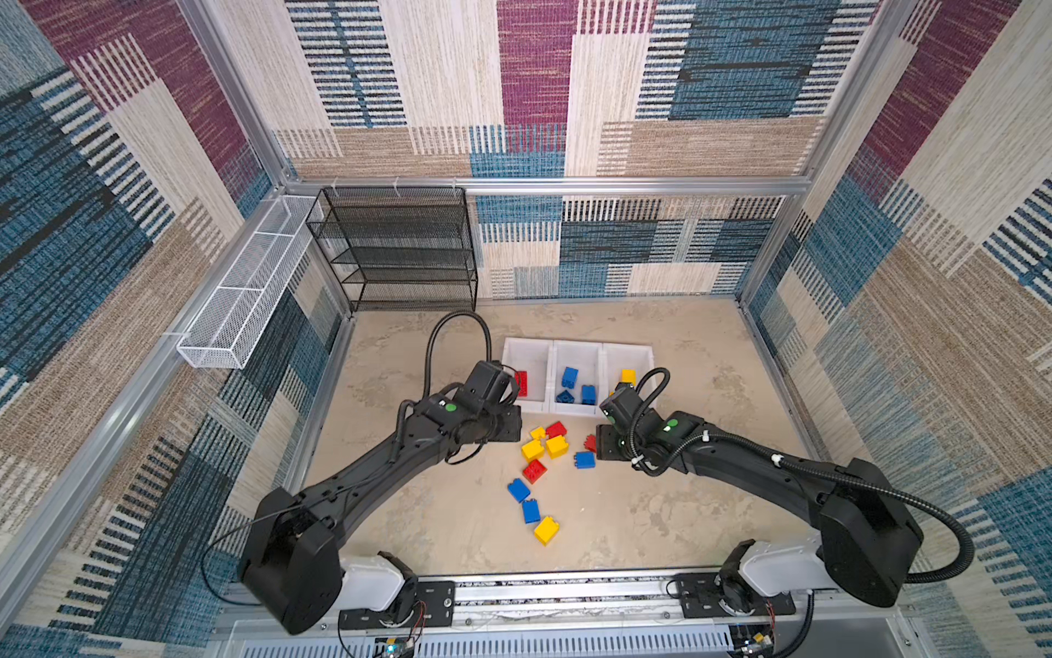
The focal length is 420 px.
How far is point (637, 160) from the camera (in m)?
0.94
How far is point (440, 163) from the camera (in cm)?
93.3
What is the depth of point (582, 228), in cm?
108.6
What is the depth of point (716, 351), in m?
1.11
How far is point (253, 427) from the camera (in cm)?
85.1
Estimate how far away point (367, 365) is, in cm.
111.0
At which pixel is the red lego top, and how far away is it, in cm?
(557, 429), 95.2 cm
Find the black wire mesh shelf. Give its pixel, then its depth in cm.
(386, 249), 111.3 cm
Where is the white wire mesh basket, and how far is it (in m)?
(227, 333), 0.712 m
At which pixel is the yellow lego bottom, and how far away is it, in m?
(547, 529), 0.810 m
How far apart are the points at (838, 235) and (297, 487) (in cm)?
130.7
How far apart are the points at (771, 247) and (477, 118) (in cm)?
81.6
